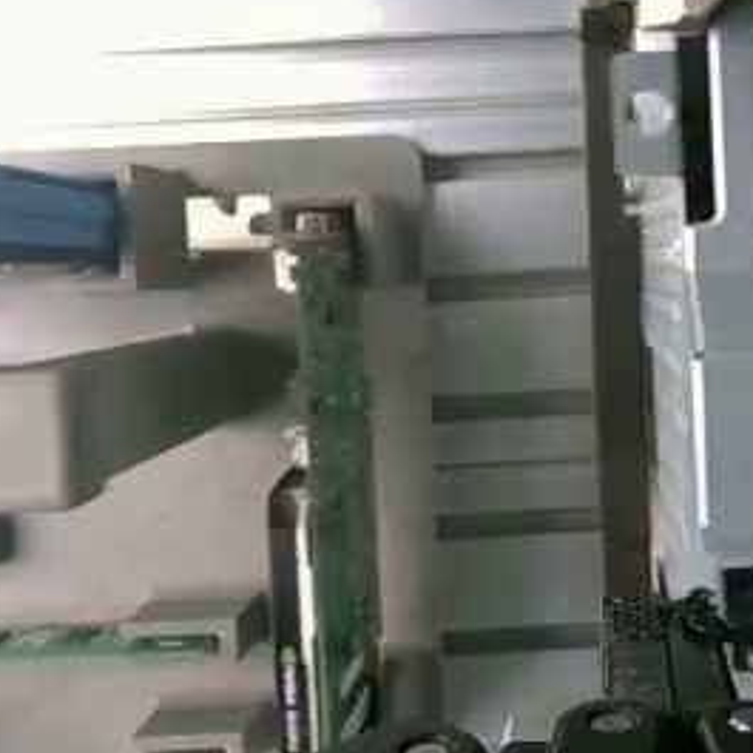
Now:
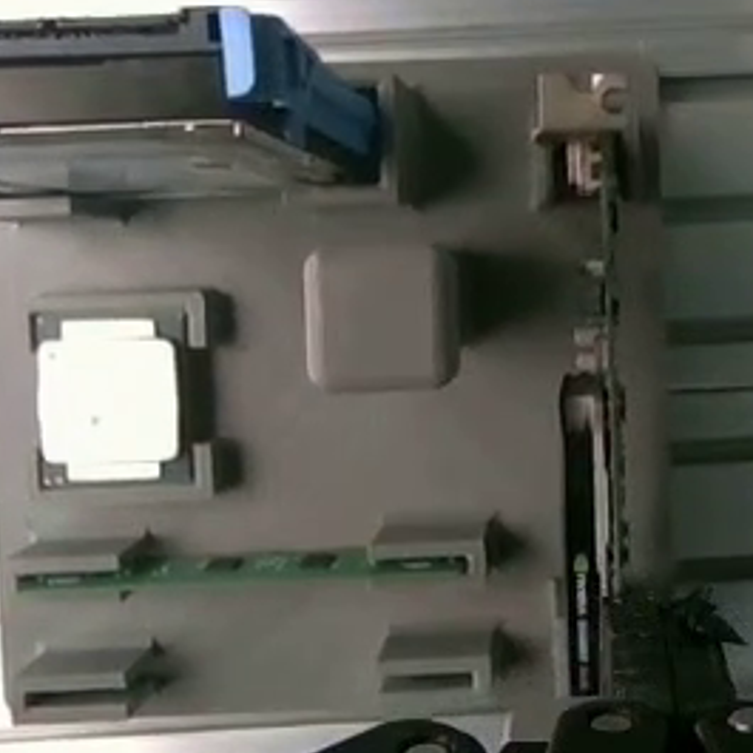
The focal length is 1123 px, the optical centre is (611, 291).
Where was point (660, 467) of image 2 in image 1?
[422, 542]
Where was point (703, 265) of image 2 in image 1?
[469, 343]
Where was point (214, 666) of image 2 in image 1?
out of view
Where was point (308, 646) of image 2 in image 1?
[78, 718]
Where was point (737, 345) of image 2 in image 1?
[503, 421]
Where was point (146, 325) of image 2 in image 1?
out of view
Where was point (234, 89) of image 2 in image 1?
out of view
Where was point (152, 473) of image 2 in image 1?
out of view
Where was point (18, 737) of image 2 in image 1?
out of view
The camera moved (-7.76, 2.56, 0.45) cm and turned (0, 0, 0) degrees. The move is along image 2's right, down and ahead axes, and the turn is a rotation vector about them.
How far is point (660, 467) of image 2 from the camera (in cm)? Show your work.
Match in image 1: (422, 542)
Lens distortion: small
Corrected for the turn = (422, 542) rotated by (0, 0, 0) degrees = (422, 542)
Parallax in x = 422 − 660 = -238 px
Pixels from centre = 422 − 611 = -189 px
Depth = (focal length × move right − pixels from centre × move ahead) ÷ parallax = (1123 × (-7.76) − (-189) × 0.45) ÷ (-238) = (-8714.48 − (-85.05)) ÷ (-238) = -8629.43 ÷ (-238) = 36.3 cm
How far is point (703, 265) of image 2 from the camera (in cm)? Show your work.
Match in image 1: (469, 343)
Lens distortion: small
Corrected for the turn = (469, 343) rotated by (0, 0, 0) degrees = (469, 343)
Parallax in x = 469 − 703 = -234 px
Pixels from centre = 469 − 611 = -142 px
Depth = (focal length × move right − pixels from centre × move ahead) ÷ parallax = (1123 × (-7.76) − (-142) × 0.45) ÷ (-234) = (-8714.48 − (-63.9)) ÷ (-234) = -8650.58 ÷ (-234) = 37.0 cm
